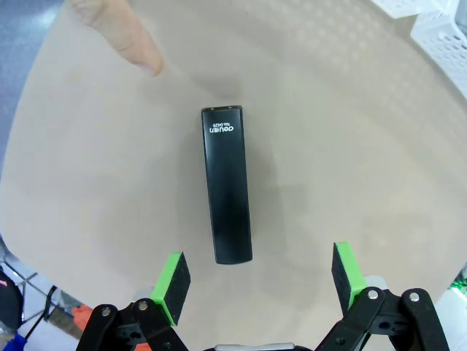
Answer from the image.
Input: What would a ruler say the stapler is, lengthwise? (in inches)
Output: 4.4
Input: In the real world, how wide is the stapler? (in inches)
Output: 1.1
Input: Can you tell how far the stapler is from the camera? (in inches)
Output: 7.1
